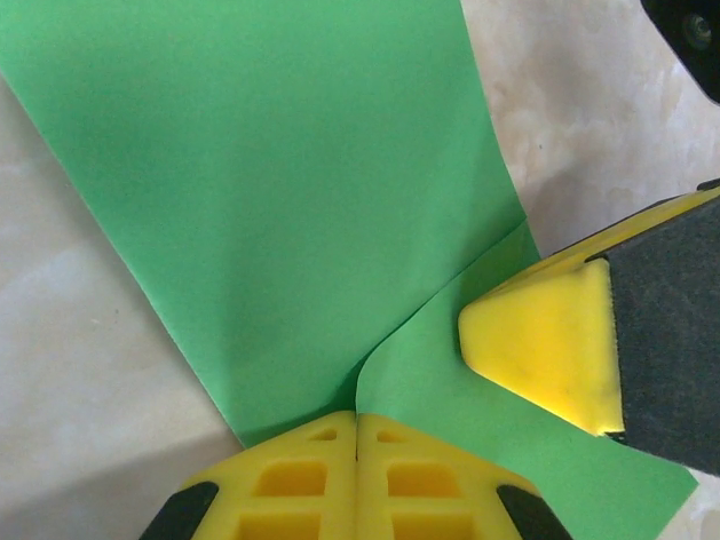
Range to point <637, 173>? 17.2cm.
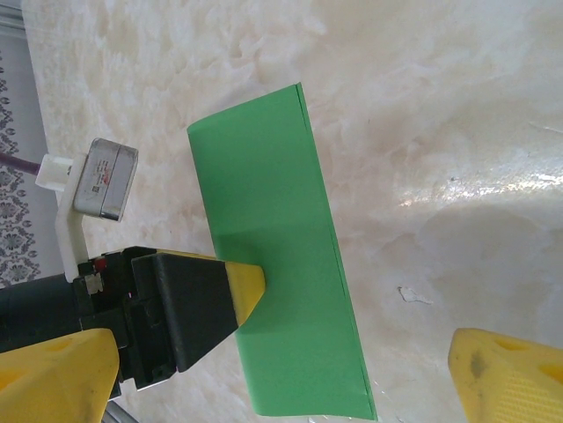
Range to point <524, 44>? 12.4cm.
